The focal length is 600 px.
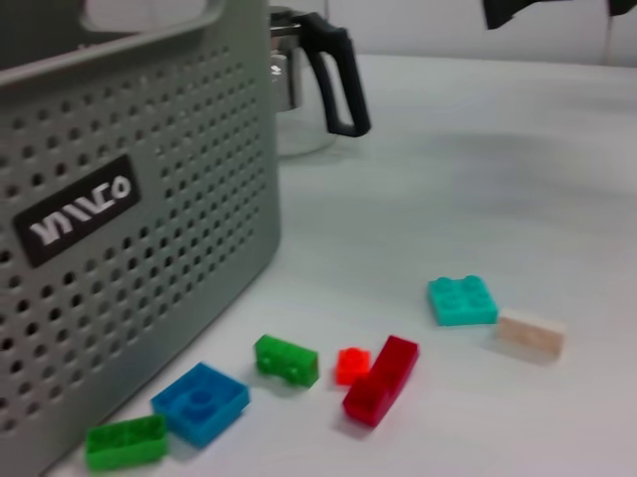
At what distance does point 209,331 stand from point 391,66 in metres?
0.606

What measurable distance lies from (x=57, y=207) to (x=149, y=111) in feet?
0.195

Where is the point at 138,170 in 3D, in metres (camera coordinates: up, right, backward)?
(0.030, -0.073, -0.256)

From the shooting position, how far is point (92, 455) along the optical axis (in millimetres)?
246

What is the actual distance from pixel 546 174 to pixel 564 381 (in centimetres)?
25.0

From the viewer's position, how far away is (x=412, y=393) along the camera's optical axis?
285 millimetres

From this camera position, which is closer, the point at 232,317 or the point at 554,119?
the point at 232,317

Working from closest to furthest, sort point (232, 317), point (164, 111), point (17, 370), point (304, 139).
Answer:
1. point (17, 370)
2. point (164, 111)
3. point (232, 317)
4. point (304, 139)

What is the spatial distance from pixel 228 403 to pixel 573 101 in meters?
0.542

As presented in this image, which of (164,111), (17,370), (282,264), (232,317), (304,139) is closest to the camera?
(17,370)

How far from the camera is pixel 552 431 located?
26.1cm

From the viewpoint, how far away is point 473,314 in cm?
32.4

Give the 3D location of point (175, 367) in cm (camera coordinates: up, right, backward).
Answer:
(-6.4, -6.9, -30.9)

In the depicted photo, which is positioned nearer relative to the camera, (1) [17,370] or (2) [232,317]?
(1) [17,370]

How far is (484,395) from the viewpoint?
0.282m

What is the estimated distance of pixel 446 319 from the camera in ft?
1.067

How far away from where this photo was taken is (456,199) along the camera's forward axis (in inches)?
18.21

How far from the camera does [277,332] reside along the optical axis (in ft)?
1.086

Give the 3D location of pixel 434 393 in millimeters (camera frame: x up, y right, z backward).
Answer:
(-71, 57, -284)

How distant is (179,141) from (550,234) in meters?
0.260

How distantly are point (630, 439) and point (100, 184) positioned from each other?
9.47 inches

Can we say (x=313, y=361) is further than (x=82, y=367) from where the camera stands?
Yes

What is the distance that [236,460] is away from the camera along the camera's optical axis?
256mm
